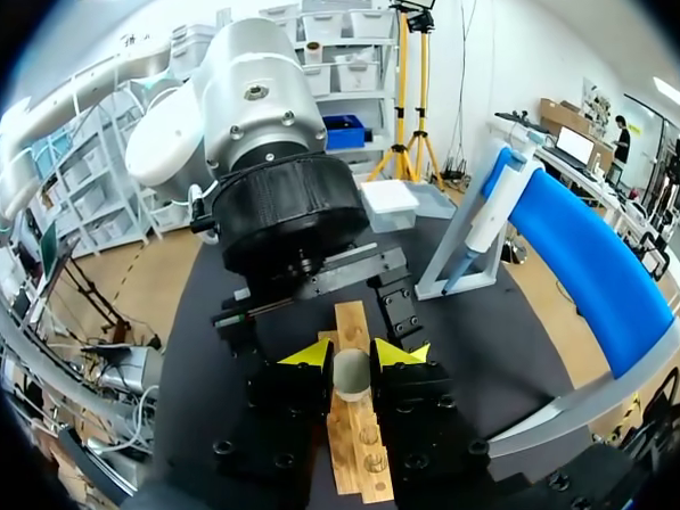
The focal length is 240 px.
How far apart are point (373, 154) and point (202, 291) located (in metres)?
2.033

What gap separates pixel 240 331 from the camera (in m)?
0.138

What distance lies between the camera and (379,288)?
15.5cm

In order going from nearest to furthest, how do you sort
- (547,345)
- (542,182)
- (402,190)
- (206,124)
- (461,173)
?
(206,124) < (542,182) < (547,345) < (402,190) < (461,173)

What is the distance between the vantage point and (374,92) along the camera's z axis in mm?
1401

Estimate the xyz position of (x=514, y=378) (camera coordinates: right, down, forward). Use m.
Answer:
(0.260, 0.189, 0.256)

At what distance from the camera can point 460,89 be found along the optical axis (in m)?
1.747

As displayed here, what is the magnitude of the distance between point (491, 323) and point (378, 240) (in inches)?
11.37

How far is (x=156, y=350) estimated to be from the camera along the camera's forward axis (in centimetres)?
110.7

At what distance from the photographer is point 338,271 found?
142mm

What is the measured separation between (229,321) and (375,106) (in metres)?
2.296

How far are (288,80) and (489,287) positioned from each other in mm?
449

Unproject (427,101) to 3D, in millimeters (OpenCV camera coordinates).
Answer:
(823, -1480, 1862)

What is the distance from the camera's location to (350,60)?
1.199m

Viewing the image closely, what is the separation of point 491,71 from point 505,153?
2655 mm

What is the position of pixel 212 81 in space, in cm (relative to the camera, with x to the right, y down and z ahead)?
(-10.3, -13.5, 13.2)

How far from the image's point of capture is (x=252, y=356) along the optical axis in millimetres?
136

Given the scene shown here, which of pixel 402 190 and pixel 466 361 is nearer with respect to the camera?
pixel 466 361

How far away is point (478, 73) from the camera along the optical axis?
1.613 metres

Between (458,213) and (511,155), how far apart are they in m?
0.131

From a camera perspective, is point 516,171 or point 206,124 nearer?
point 206,124

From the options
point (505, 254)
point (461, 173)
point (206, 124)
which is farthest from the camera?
point (461, 173)

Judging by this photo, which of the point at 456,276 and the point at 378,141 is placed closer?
the point at 456,276
